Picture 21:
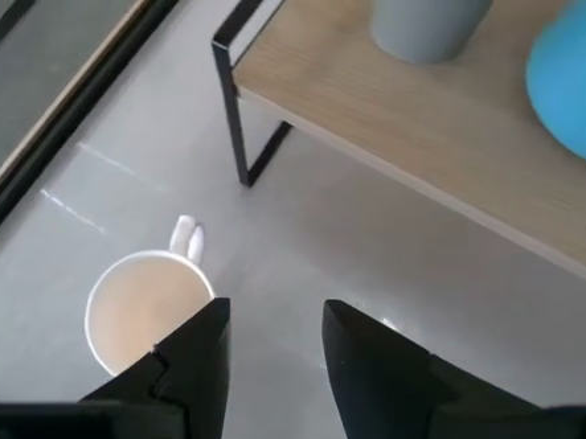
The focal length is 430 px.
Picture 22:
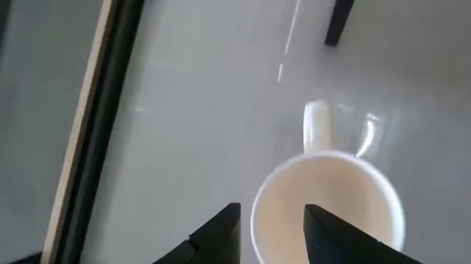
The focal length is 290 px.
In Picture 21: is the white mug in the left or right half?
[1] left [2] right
[1] left
